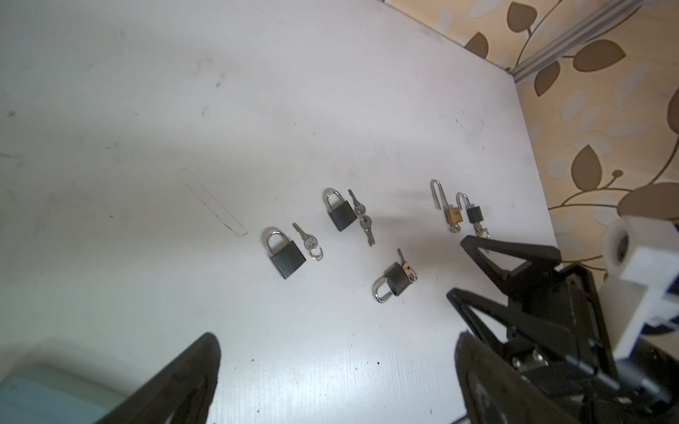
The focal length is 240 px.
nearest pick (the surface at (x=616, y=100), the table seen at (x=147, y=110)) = The table seen at (x=147, y=110)
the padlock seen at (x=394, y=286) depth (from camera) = 32.8 cm
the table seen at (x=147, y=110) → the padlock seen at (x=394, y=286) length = 34.9 cm
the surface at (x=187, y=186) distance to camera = 24.7 cm
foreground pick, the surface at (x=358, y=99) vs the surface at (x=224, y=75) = The surface at (x=224, y=75)
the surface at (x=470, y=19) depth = 57.4 cm
